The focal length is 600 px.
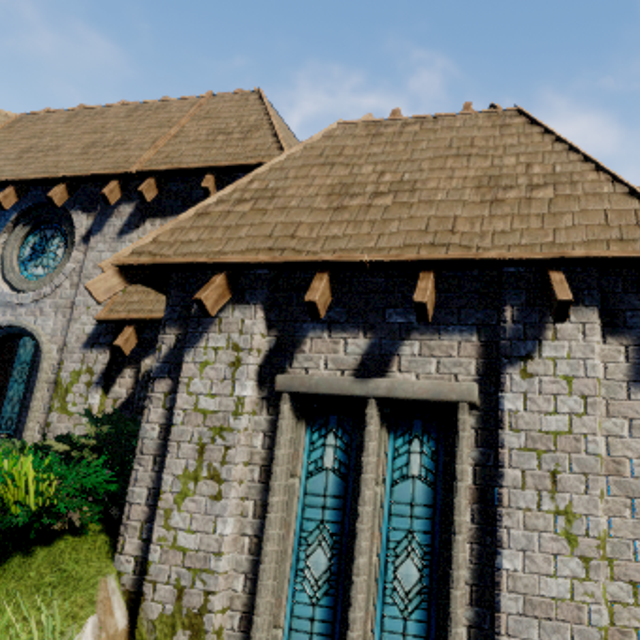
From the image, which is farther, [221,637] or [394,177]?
[394,177]

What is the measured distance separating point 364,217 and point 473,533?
12.5ft

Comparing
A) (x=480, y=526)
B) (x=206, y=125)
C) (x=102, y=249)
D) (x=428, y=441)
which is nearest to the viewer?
(x=480, y=526)

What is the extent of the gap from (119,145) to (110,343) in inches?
182

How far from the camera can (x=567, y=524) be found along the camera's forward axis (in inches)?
222

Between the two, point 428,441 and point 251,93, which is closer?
point 428,441

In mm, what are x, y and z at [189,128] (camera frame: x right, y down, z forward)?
(-2835, -4263, 13438)

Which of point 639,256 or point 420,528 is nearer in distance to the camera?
point 639,256

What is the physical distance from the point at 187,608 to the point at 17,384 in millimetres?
20185

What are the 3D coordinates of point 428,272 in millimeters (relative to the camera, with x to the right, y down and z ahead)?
(1205, -539, 6483)

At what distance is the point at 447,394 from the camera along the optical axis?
6405mm

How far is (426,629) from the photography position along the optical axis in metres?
6.21

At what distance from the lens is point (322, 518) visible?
6.87 metres

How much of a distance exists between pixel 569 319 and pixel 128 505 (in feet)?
18.2

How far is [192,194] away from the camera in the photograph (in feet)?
40.4

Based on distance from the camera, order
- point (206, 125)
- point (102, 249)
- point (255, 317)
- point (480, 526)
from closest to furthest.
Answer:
point (480, 526) → point (255, 317) → point (102, 249) → point (206, 125)

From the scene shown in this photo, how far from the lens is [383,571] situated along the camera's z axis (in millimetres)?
6494

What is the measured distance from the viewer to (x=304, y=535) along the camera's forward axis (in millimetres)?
6895

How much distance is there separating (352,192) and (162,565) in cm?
499

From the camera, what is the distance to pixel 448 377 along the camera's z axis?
659 centimetres

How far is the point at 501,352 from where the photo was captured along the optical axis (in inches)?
247

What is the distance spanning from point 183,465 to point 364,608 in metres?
2.55

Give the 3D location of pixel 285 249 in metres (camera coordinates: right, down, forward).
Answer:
(-0.39, -0.88, 7.34)
